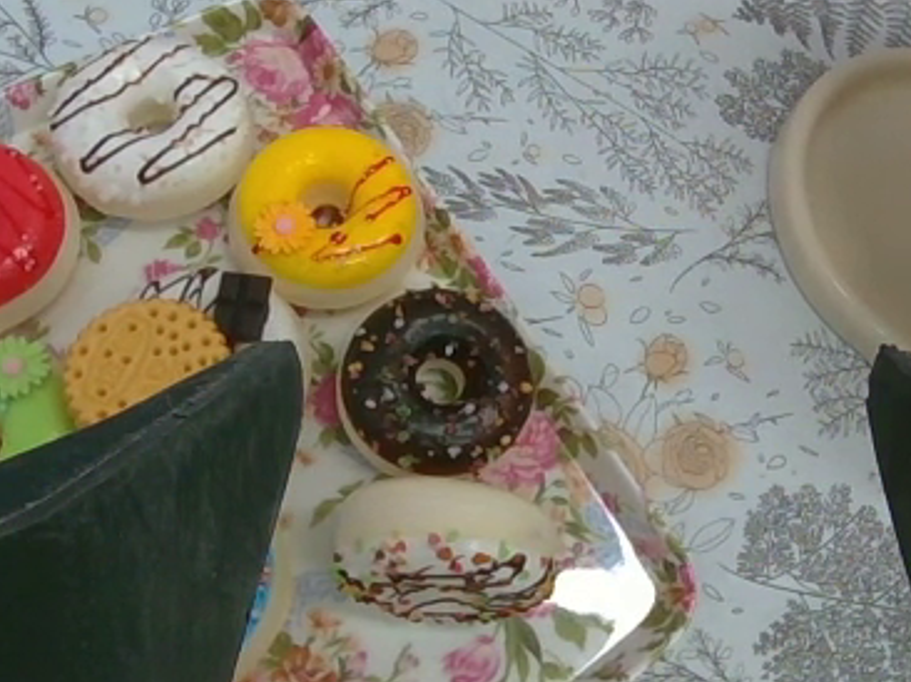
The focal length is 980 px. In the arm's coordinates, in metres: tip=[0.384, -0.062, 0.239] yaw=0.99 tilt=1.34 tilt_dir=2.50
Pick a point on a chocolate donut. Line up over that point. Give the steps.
Chocolate donut: pixel (429, 337)
Spot straight below the gripper: (457, 533)
Gap right in the image ≈ -0.010 m
Gap up in the image ≈ 0.072 m
Image right, in the arm's axes = (cos(yaw), sin(yaw)) = (cos(0.99), sin(0.99)) = (0.549, 0.836)
Image up, in the arm's axes = (-sin(yaw), cos(yaw)) = (-0.836, 0.549)
Move = gap right × image right + gap up × image up = -0.010 × (0.549, 0.836) + 0.072 × (-0.836, 0.549) = (-0.066, 0.031) m
Goal = tip + move = (0.384, -0.062) + (-0.066, 0.031) = (0.318, -0.031) m
Distance to move = √((-0.066)² + 0.031²) = 0.073 m
Lined up before the move (within 0.02 m)? 0.073 ≥ 0.02, so no
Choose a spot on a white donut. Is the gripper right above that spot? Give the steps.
White donut: pixel (153, 133)
Spot straight below the gripper: (457, 533)
Gap right in the image ≈ -0.112 m
Gap up in the image ≈ 0.136 m
Image right, in the arm's axes = (cos(yaw), sin(yaw)) = (cos(0.99), sin(0.99)) = (0.549, 0.836)
Image up, in the arm's axes = (-sin(yaw), cos(yaw)) = (-0.836, 0.549)
Move = gap right × image right + gap up × image up = -0.112 × (0.549, 0.836) + 0.136 × (-0.836, 0.549) = (-0.175, -0.019) m
Goal = tip + move = (0.384, -0.062) + (-0.175, -0.019) = (0.209, -0.081) m
Distance to move = √((-0.175)² + (-0.019)²) = 0.176 m
Lined up (within 0.02 m)? 0.176 ≥ 0.02, so no
